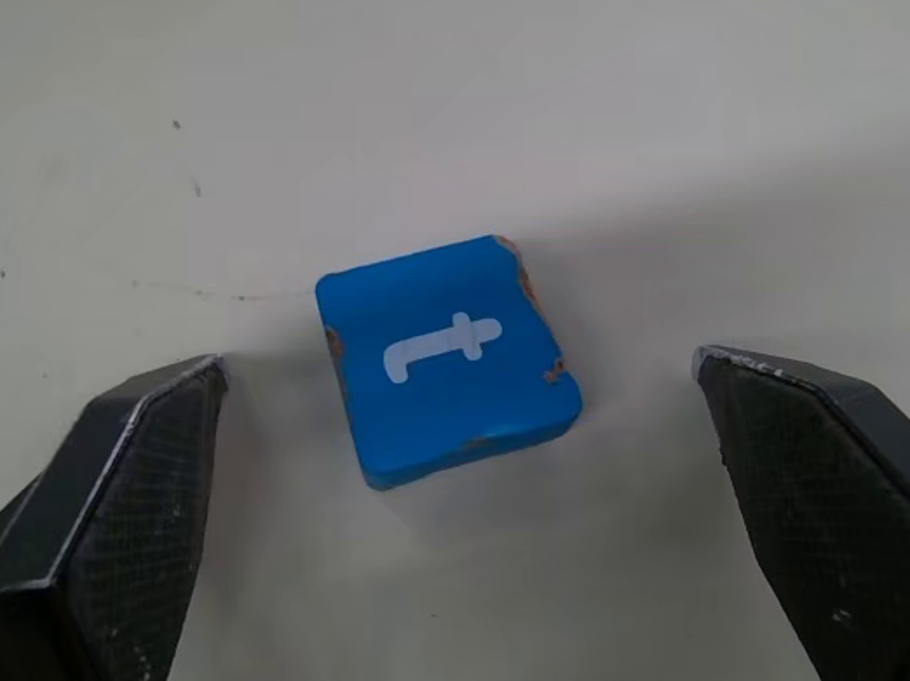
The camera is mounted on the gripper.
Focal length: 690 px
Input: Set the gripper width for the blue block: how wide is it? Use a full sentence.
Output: A grasp on the blue block requires a jaw opening of about 3 centimeters.
